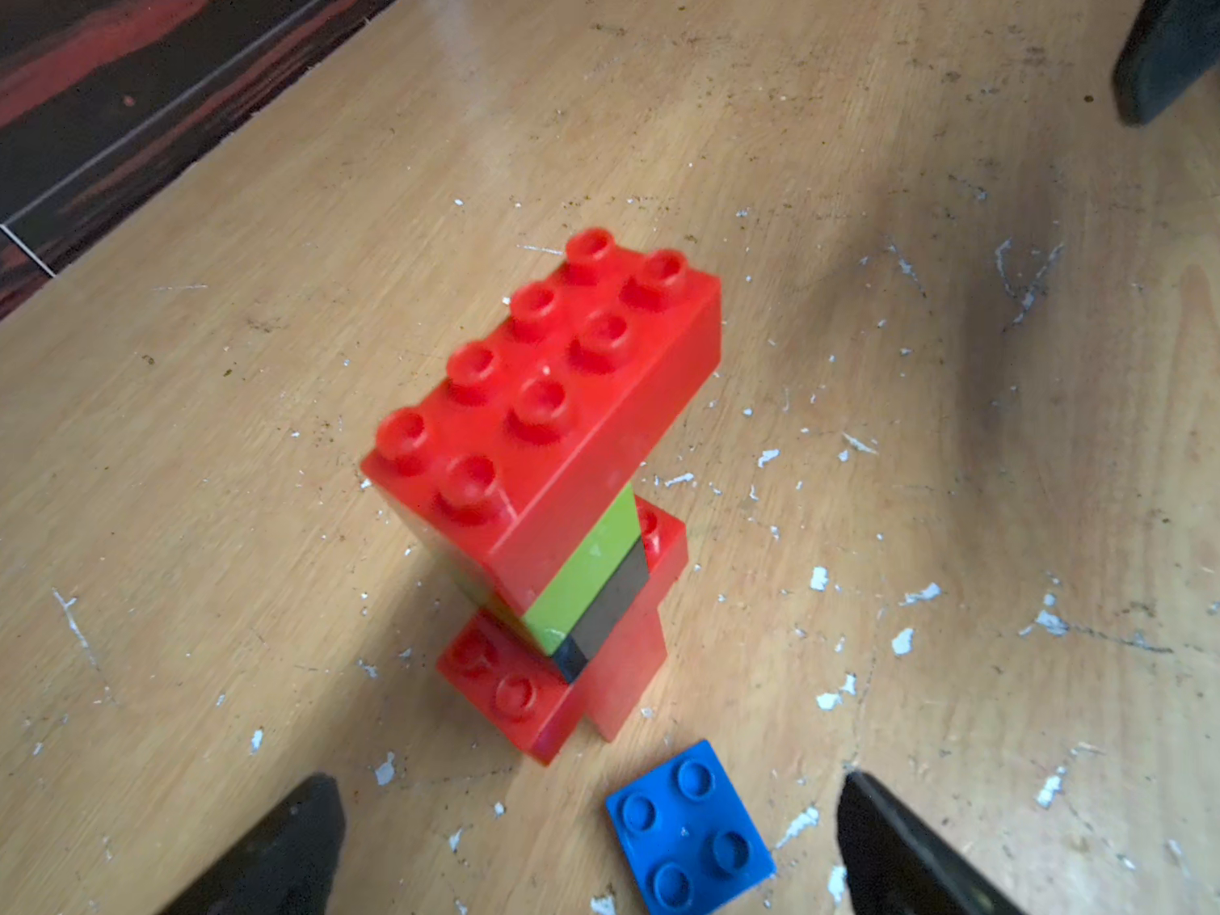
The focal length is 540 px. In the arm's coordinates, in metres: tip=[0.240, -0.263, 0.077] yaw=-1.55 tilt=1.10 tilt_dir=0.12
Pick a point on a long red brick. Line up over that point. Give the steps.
Long red brick: at (536, 360)
Where the gripper would land: (616, 830)
Gap right in the image ≈ 0.003 m
Gap up in the image ≈ 0.054 m
Image right, in the arm's axes = (cos(yaw), sin(yaw)) = (cos(-1.55), sin(-1.55)) = (0.021, -1.000)
Image up, in the arm's axes = (-sin(yaw), cos(yaw)) = (1.000, 0.021)
Move = gap right · image right + gap up · image up = 0.003 · (0.021, -1.000) + 0.054 · (1.000, 0.021) = (0.054, -0.002) m
Goal = tip + move = (0.240, -0.263) + (0.054, -0.002) = (0.294, -0.265) m
Length of the move = √(0.054² + (-0.002)²) = 0.054 m
Already lined up (within 0.02 m)? 0.054 ≥ 0.02, so no
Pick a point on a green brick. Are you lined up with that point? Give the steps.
Green brick: at (586, 571)
Where the gripper would land: (616, 830)
Gap right in the image ≈ 0.006 m (measured parallel to the ground, though from here the point appears left of the landing spot)
Gap up in the image ≈ 0.033 m
Image right, in the arm's axes = (cos(yaw), sin(yaw)) = (cos(-1.55), sin(-1.55)) = (0.021, -1.000)
Image up, in the arm's axes = (-sin(yaw), cos(yaw)) = (1.000, 0.021)
Move = gap right · image right + gap up · image up = 0.006 · (0.021, -1.000) + 0.033 · (1.000, 0.021) = (0.033, -0.005) m
Goal = tip + move = (0.240, -0.263) + (0.033, -0.005) = (0.273, -0.268) m
Length of the move = √(0.033² + (-0.005)²) = 0.033 m
Lined up (within 0.02 m)? 0.033 ≥ 0.02, so no
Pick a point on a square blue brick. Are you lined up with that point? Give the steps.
Square blue brick: at (687, 840)
Where the gripper would land: (616, 830)
Gap right in the image ≈ 0.018 m
Gap up in the image ≈ -0.002 m
Image right, in the arm's axes = (cos(yaw), sin(yaw)) = (cos(-1.55), sin(-1.55)) = (0.021, -1.000)
Image up, in the arm's axes = (-sin(yaw), cos(yaw)) = (1.000, 0.021)
Move = gap right · image right + gap up · image up = 0.018 · (0.021, -1.000) + (-0.002) · (1.000, 0.021) = (-0.002, -0.018) m
Goal = tip + move = (0.240, -0.263) + (-0.002, -0.018) = (0.238, -0.281) m
Length of the move = √((-0.002)² + (-0.018)²) = 0.018 m
Lined up (within 0.02 m)? 0.018 < 0.02, so yes
